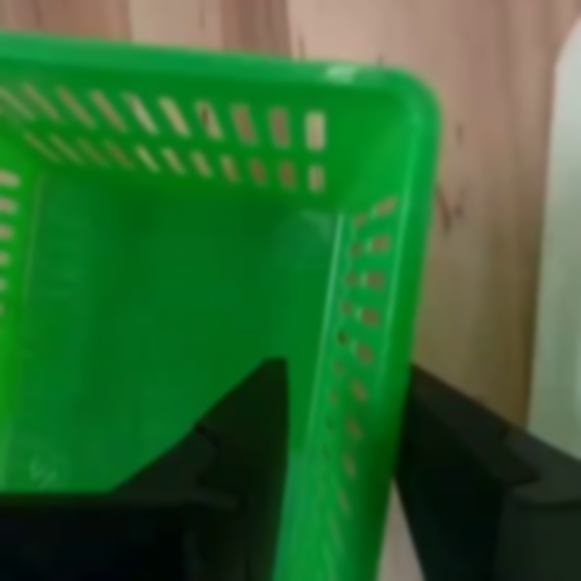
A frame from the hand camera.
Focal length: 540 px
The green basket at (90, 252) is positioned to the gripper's left.
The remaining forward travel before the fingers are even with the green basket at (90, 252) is five centimetres.
